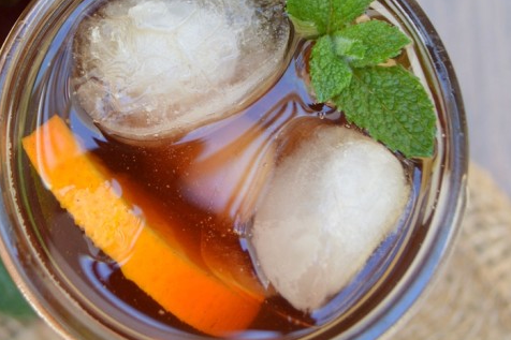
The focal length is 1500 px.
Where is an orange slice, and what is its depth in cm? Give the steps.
Pixel: (136, 235)
Edge pixels: (31, 134), (239, 329)
Size in the image = √((239 − 31)² + (329 − 134)²) = 285 px
Real size ≈ 4.7 cm
Distance = focal length × real size / size in the image = 1500 × 4.7 / 285 = 24.7 cm
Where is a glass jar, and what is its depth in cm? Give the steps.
Pixel: (90, 272)
Edge pixels: (22, 18), (380, 335)
Size in the image = √((380 − 22)² + (335 − 18)²) = 478 px
Real size ≈ 8.0 cm
Distance = focal length × real size / size in the image = 1500 × 8.0 / 478 = 25.1 cm
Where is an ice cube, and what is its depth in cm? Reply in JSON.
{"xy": [180, 48], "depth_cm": 25.1}
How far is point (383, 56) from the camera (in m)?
0.25
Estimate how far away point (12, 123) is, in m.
0.25
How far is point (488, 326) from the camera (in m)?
0.30
